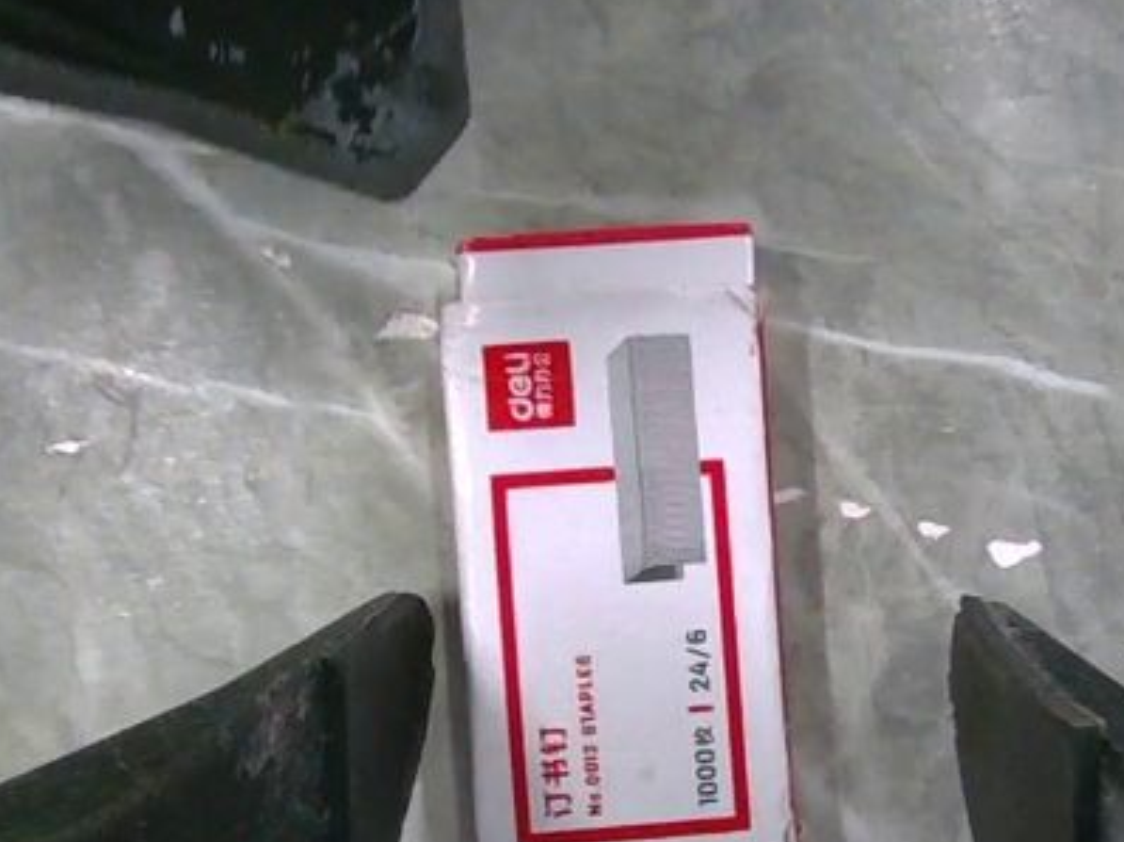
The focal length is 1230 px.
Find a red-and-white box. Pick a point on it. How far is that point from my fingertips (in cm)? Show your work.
Where the fingertips would meet: pixel (686, 629), depth ≈ 14.9 cm
Red-and-white box: pixel (622, 555), depth ≈ 14.1 cm
Ahead = object depth - fingertip depth = 14.1 - 14.9 = -0.8 cm
Right of the fingertips ≈ -0.7 cm
Down from the fingertips ≈ -0.9 cm
Straight-line distance = sqrt(ahead^2 + right^2 + down^2) = sqrt((-0.8)^2 + (-0.7)^2 + (-0.9)^2) = 1.4 cm
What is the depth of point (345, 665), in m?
0.12
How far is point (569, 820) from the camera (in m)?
0.14
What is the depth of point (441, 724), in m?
0.15
